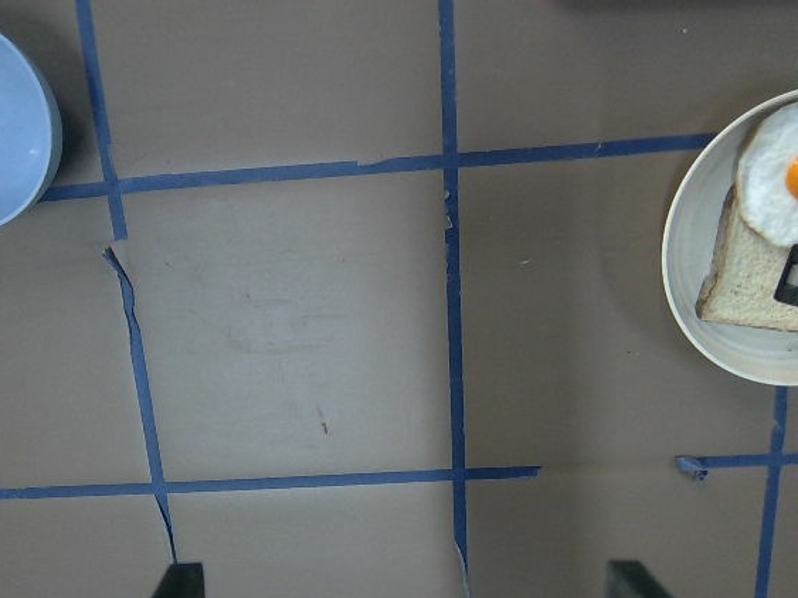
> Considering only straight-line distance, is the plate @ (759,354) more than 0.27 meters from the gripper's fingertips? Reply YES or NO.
YES
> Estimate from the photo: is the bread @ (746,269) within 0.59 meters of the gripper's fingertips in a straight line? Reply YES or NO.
YES
